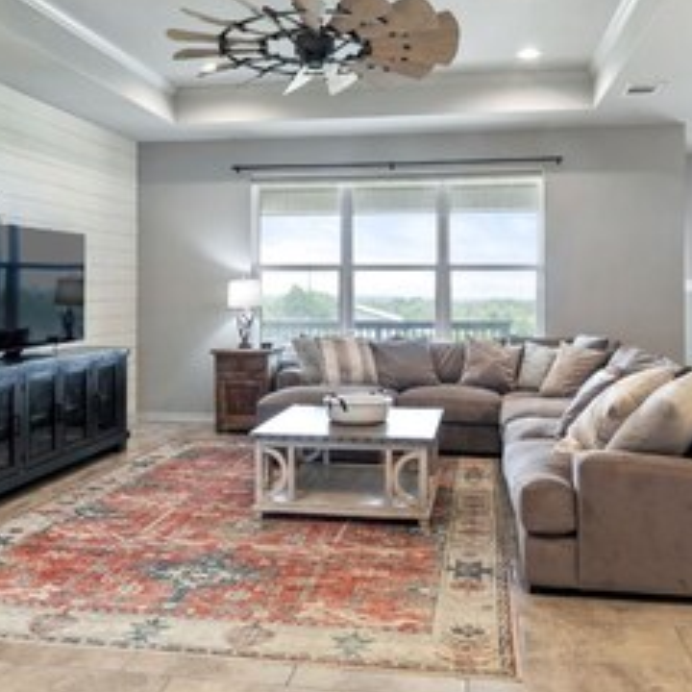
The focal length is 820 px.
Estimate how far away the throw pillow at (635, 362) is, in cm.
490.6
